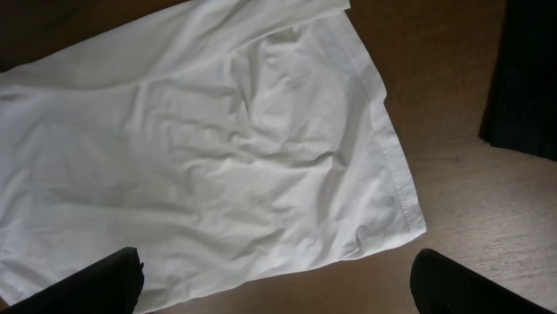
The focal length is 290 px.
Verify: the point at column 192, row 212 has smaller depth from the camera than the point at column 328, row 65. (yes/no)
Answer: no
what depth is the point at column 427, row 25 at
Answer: approx. 29 cm
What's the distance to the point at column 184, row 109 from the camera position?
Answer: approx. 35 cm
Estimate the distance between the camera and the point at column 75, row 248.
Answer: approx. 42 cm
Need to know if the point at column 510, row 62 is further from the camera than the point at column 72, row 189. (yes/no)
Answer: no
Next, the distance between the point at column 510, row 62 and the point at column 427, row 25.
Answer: approx. 9 cm
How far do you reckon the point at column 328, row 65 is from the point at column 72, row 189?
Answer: approx. 38 cm
